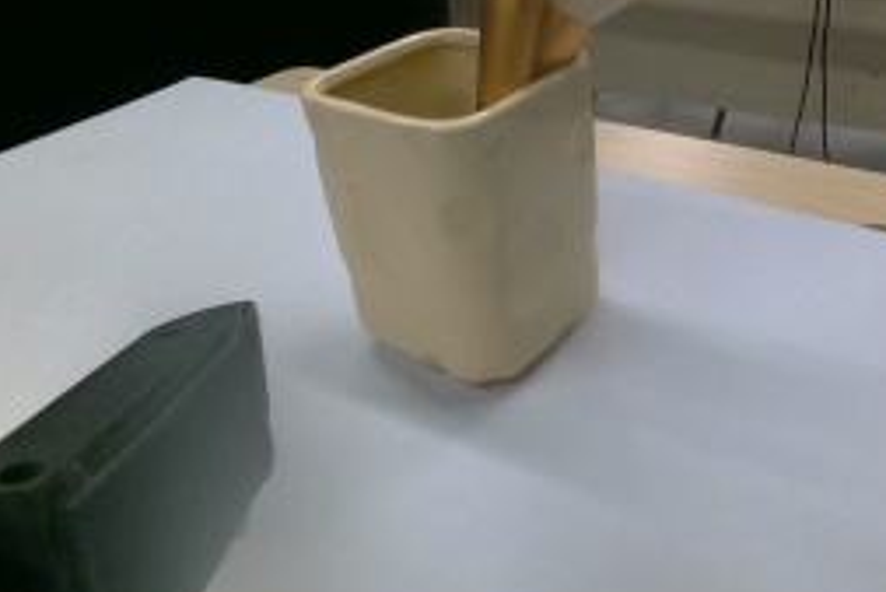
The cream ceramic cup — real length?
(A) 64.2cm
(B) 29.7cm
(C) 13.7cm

C

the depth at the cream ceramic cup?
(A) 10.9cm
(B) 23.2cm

B

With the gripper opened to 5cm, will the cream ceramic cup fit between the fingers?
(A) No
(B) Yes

A

